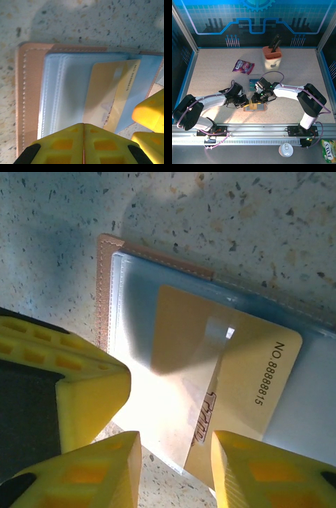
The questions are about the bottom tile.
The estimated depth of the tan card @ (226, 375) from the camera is 0.103 metres.
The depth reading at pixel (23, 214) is 0.164 metres.
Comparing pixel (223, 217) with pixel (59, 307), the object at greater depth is pixel (59, 307).
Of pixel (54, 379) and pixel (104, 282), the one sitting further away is pixel (104, 282).
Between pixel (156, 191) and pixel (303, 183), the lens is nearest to pixel (303, 183).
